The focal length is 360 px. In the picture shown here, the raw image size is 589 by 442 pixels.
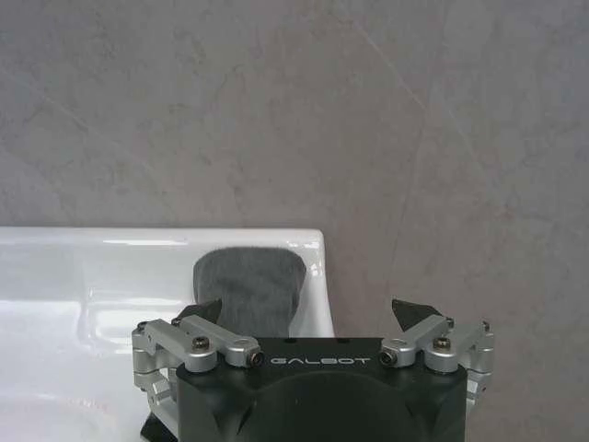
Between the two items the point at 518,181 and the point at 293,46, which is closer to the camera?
the point at 293,46

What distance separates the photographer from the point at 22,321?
0.31 metres

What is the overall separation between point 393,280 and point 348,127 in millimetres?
174

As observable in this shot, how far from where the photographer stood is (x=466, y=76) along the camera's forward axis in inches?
10.76

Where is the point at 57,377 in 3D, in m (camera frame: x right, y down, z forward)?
(-0.178, 0.117, 0.270)

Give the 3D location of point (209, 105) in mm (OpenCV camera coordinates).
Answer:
(-63, -92, 276)

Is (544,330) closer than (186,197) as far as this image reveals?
No

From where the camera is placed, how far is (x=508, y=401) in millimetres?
501

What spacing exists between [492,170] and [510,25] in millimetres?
115

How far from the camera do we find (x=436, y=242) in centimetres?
35.4

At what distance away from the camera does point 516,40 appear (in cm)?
26.1

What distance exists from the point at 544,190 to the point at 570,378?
1.039 feet

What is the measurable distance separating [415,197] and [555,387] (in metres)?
0.39

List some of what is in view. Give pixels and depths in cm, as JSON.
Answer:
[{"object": "small dark grey folded towel", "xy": [249, 284], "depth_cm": 26.5}]

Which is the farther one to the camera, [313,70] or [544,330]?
[544,330]

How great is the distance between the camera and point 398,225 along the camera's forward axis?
1.120 ft

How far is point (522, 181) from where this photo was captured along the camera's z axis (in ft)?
1.06

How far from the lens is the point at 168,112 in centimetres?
27.7
